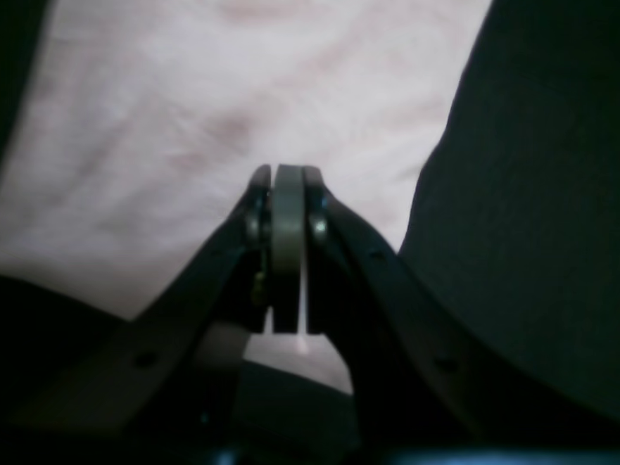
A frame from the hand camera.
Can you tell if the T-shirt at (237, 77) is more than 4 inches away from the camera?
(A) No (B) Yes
(B) Yes
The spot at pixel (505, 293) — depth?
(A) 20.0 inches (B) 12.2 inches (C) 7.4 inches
(C) 7.4 inches
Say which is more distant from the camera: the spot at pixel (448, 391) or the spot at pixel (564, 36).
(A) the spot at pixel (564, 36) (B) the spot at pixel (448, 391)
(A) the spot at pixel (564, 36)
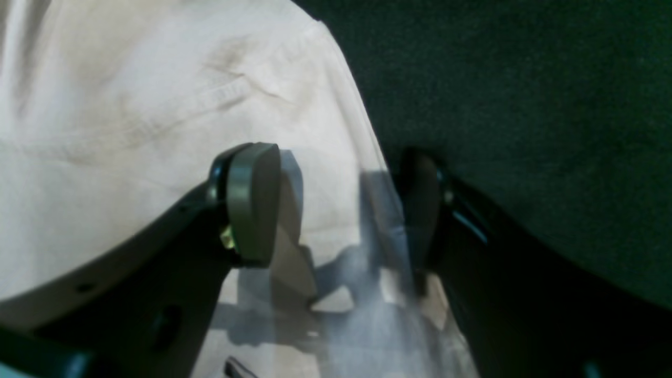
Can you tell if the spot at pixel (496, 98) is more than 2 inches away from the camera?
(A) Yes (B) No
(A) Yes
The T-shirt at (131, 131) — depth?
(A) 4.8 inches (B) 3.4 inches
(A) 4.8 inches
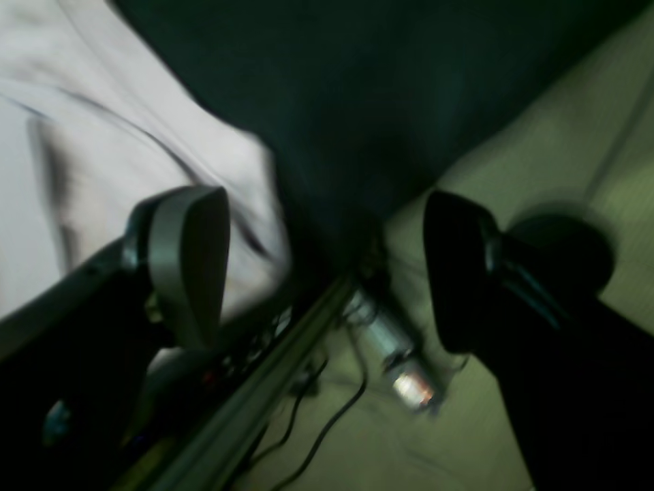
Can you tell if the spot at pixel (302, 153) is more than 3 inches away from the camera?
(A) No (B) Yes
(B) Yes
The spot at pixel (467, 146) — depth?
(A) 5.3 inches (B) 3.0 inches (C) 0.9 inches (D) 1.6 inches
(A) 5.3 inches
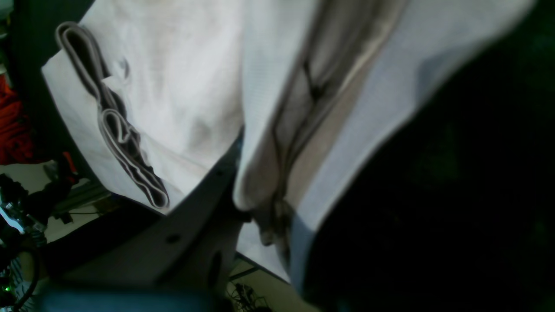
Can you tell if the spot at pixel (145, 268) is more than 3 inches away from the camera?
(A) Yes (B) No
(B) No
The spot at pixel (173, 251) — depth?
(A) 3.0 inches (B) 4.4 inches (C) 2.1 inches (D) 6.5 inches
(C) 2.1 inches
